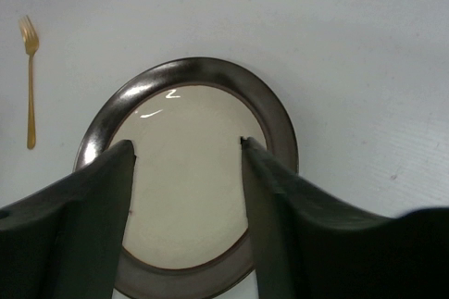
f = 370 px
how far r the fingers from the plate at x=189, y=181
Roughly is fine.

approx. 21 centimeters

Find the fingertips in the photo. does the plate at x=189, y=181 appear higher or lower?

lower

